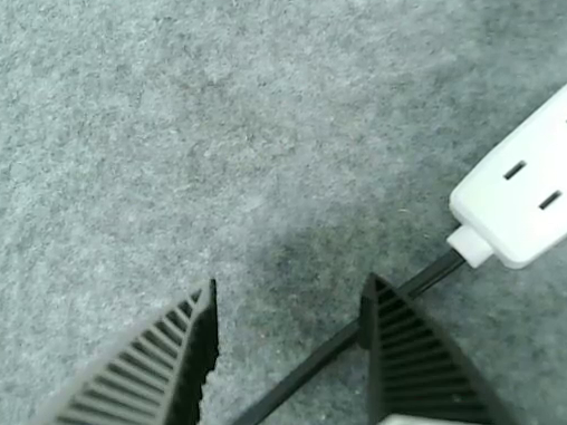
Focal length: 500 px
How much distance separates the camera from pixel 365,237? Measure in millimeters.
It's roughly 167 mm from the lens.
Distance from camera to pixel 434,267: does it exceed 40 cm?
Nope.
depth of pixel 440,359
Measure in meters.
0.095 m or so.
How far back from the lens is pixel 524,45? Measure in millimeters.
The camera is 173 mm from pixel 524,45.
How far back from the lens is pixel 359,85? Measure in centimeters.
Roughly 18.6 cm.
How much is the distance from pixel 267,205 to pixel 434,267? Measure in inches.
Straight line: 2.4 in.
